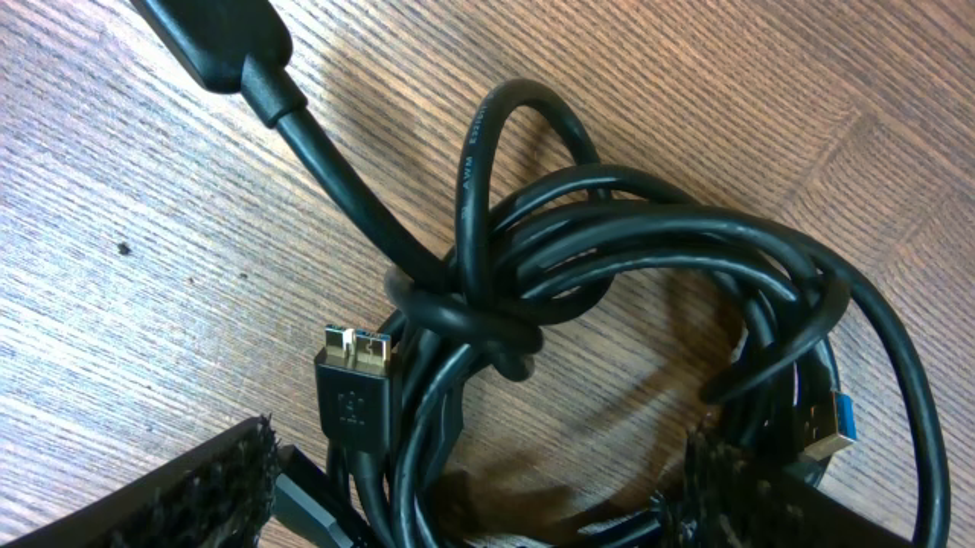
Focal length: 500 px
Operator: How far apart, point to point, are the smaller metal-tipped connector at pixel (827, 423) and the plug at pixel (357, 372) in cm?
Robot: Estimated: 10.5 cm.
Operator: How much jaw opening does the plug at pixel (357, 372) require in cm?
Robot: I'd estimate 1.5 cm.
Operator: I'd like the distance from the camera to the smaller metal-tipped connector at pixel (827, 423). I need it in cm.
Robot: Roughly 11.1 cm.
